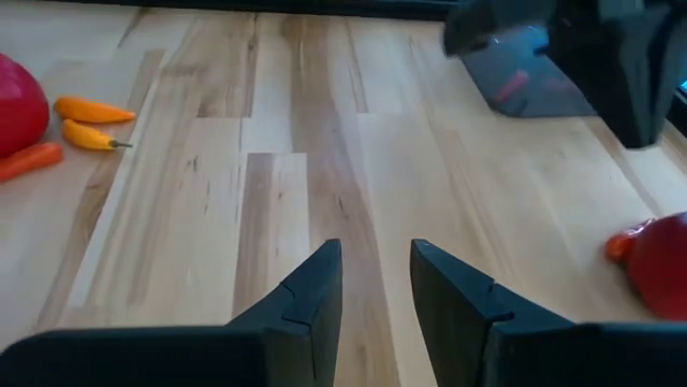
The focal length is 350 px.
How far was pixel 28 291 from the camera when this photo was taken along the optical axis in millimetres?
186

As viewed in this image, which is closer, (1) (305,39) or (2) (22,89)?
(2) (22,89)

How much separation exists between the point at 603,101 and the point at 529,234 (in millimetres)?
97

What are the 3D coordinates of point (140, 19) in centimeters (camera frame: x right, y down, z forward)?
(-21.9, -18.3, 36.1)

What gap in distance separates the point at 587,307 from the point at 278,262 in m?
0.194

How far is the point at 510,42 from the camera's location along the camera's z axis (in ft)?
0.960

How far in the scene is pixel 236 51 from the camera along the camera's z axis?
34.4cm

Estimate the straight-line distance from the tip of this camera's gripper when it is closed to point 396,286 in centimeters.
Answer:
11.0

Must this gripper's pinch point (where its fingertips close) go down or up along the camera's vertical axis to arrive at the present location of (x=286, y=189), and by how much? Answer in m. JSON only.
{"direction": "up", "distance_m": 0.022}

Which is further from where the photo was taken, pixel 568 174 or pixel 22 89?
pixel 568 174

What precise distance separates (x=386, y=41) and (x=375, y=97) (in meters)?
0.105

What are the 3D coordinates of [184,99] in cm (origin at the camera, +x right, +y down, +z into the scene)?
(-14.0, -8.1, 29.3)

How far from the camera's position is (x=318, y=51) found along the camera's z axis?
0.360 meters

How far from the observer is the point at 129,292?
0.192 metres

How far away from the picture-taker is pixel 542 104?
314 millimetres

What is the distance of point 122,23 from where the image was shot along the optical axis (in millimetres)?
355

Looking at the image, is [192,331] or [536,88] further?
[536,88]

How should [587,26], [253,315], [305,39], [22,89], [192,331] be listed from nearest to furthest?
[192,331]
[253,315]
[587,26]
[22,89]
[305,39]

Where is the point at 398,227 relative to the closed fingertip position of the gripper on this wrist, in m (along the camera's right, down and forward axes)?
(0.023, 0.003, 0.129)

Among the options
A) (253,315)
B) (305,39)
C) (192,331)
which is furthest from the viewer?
(305,39)

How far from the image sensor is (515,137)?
30.9 centimetres

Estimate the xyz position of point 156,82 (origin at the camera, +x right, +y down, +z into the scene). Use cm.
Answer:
(-16.9, -9.9, 30.2)

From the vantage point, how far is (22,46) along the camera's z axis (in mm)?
313

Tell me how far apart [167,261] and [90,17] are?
0.310 meters

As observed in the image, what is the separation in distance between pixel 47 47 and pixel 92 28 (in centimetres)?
4.6

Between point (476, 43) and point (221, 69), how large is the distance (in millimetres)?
243

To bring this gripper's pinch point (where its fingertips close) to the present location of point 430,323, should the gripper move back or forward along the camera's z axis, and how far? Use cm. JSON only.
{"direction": "back", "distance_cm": 2.2}
